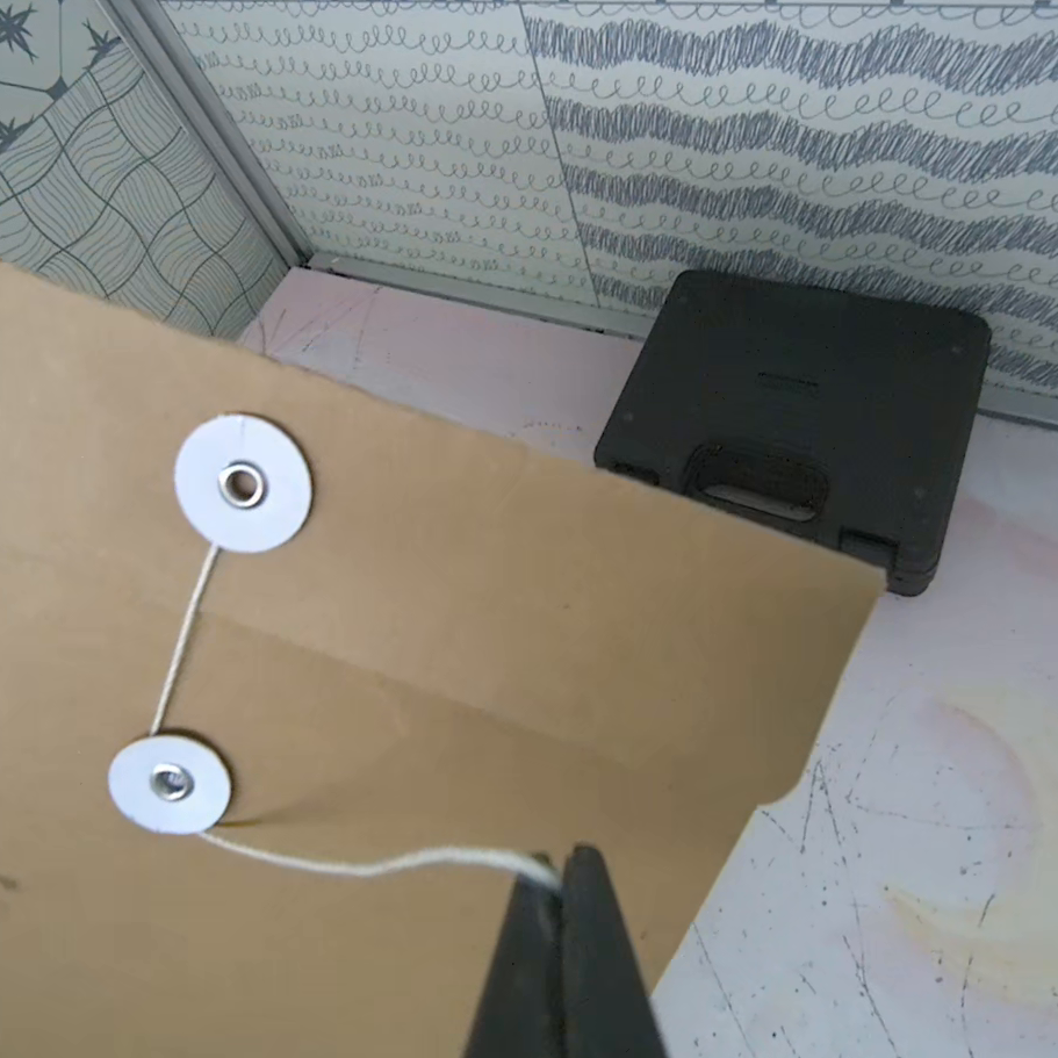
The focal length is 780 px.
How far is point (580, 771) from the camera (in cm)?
14.8
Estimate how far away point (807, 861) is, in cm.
45.0
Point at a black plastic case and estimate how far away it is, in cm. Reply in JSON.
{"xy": [796, 411], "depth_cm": 53.3}
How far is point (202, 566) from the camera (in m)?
0.14
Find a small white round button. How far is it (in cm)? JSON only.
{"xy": [168, 778], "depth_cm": 15.6}
